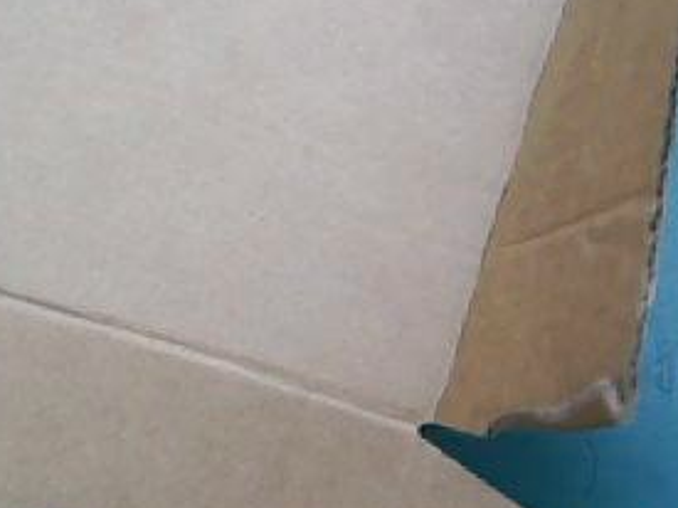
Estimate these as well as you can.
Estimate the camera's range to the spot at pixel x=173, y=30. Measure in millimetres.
Somewhere near 248mm.
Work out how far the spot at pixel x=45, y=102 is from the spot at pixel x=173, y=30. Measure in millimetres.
Just about 30mm.
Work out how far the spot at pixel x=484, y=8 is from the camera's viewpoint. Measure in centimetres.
Somewhere near 24.3cm.
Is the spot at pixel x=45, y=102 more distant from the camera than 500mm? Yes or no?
no
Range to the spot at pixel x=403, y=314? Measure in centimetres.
It's 24.1cm away.
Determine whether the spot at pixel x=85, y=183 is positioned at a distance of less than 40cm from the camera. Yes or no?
yes
